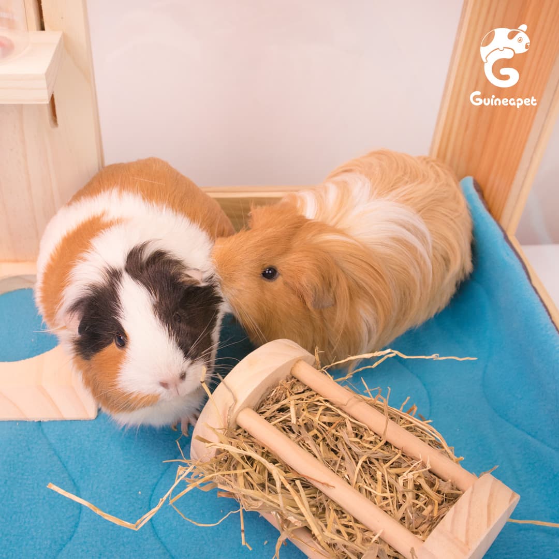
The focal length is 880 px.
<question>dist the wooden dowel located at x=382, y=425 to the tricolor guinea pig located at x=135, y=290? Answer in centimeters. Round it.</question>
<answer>18 centimetres</answer>
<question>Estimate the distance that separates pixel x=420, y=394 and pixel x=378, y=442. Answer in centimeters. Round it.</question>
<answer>15 centimetres</answer>
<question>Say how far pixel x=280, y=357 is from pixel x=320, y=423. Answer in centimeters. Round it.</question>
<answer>5 centimetres</answer>
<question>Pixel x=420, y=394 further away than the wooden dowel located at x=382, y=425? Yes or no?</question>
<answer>Yes</answer>
